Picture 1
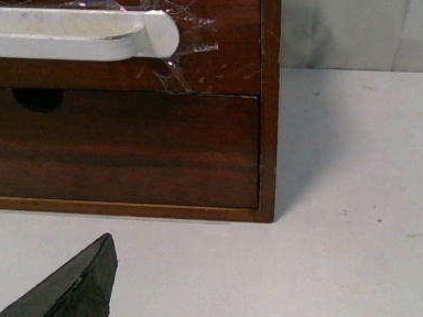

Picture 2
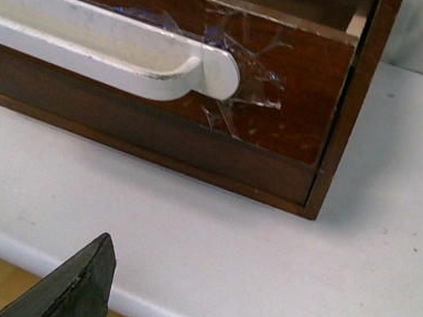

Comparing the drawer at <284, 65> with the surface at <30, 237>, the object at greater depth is the surface at <30, 237>.
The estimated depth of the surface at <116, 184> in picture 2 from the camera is 385 millimeters.
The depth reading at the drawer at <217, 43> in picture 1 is 283 millimeters.
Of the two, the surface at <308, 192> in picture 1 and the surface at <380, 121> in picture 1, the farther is the surface at <380, 121> in picture 1.
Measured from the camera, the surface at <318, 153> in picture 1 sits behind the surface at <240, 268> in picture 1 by 128 millimeters.
